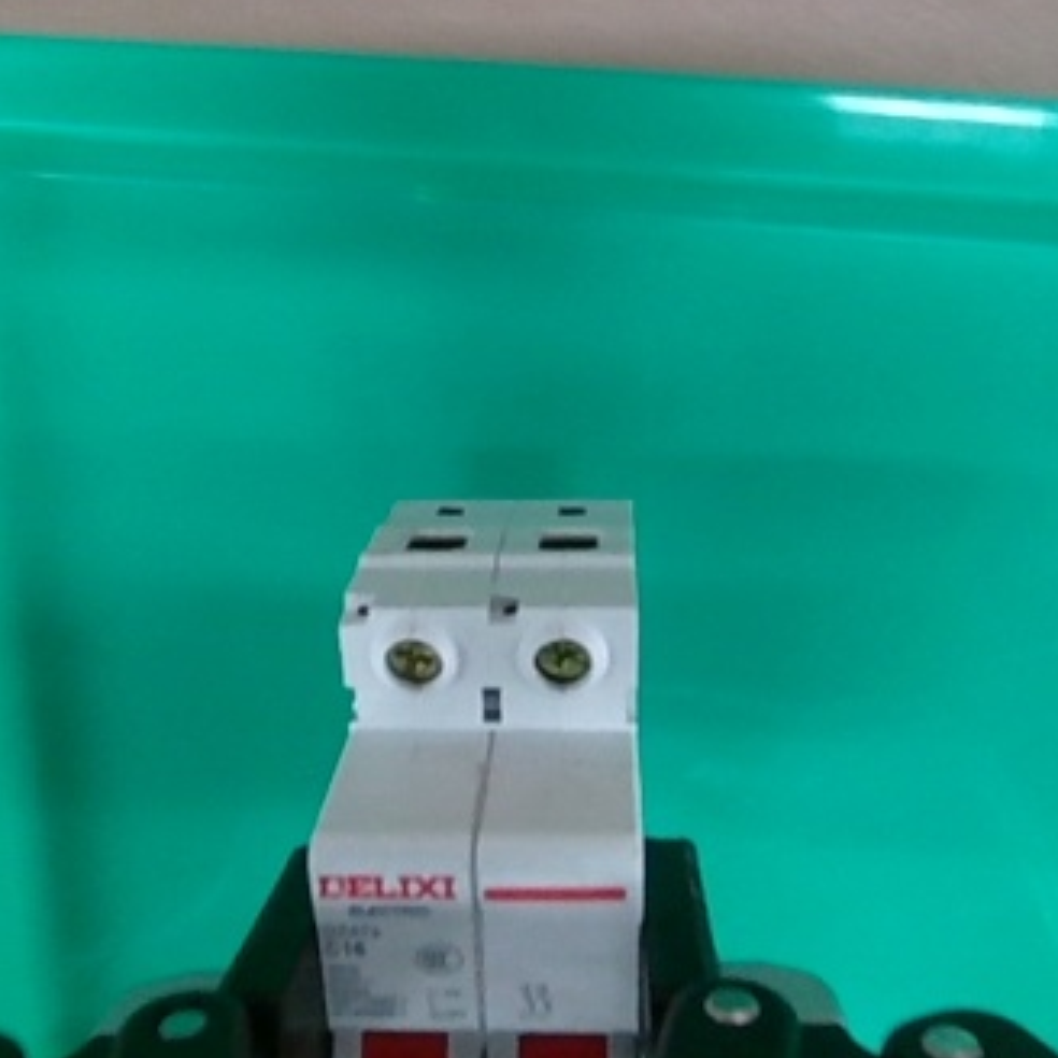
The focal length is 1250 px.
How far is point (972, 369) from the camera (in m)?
0.219
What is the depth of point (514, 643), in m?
0.148
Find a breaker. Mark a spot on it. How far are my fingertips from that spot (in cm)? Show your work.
Where the fingertips would meet: at (489, 907), depth ≈ 16.4 cm
Breaker: at (475, 859), depth ≈ 13.2 cm
Ahead = object depth - fingertip depth = 13.2 - 16.4 = -3.2 cm
Right of the fingertips ≈ 0.1 cm
Down from the fingertips ≈ -1.7 cm
Distance = √(ahead² + right² + down²) = √((-3.2)² + 0.1² + (-1.7)²) = 3.6 cm
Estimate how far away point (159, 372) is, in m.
0.230
